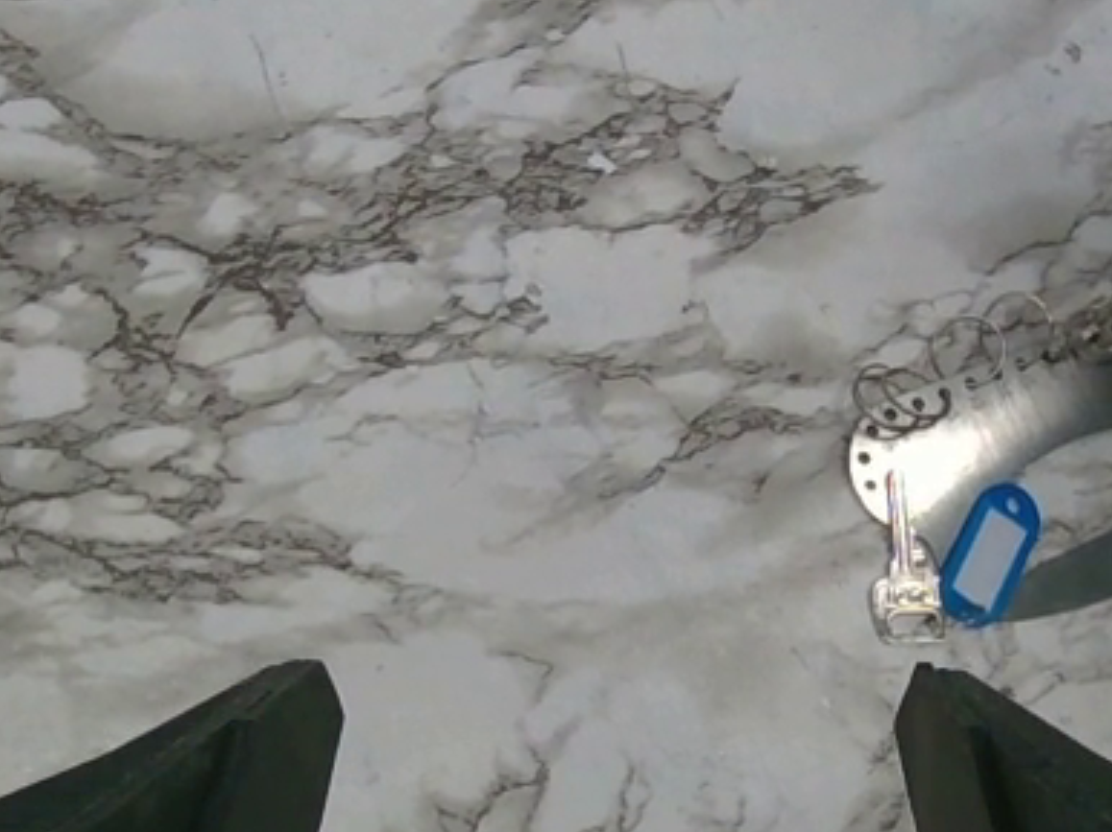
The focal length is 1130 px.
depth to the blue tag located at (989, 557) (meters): 0.34
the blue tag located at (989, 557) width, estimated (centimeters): 2
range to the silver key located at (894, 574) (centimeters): 34
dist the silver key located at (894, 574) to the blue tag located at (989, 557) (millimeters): 31
